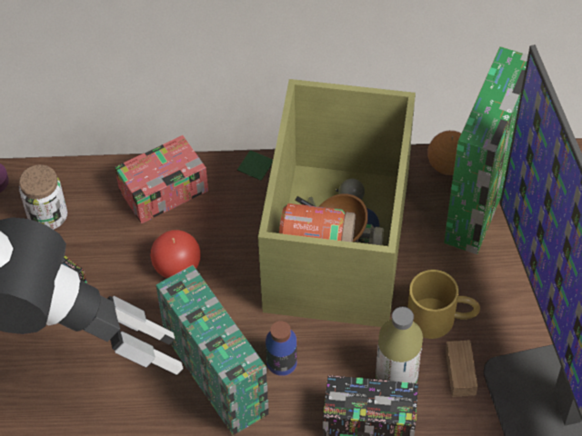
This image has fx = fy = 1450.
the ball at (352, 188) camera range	2.36 m
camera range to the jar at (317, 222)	2.13 m
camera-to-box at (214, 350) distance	2.09 m
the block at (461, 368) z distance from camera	2.21 m
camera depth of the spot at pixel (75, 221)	2.40 m
